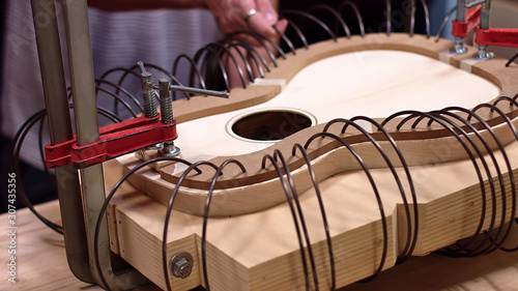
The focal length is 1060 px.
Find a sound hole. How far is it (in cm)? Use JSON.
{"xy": [270, 125], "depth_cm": 112.7}
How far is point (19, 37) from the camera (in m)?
1.26
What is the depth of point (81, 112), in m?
0.90
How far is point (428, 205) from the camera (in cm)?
94.1
